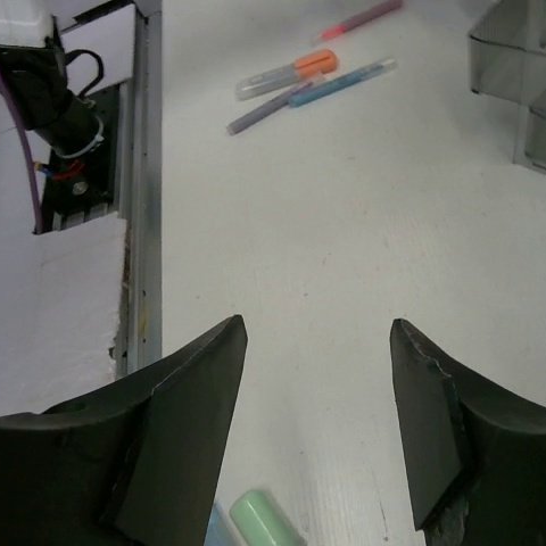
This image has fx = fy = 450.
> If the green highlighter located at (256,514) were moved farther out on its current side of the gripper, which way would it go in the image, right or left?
left
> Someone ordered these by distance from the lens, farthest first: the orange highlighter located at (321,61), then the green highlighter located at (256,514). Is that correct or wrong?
correct
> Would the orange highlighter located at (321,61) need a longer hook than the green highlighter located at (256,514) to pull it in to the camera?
yes
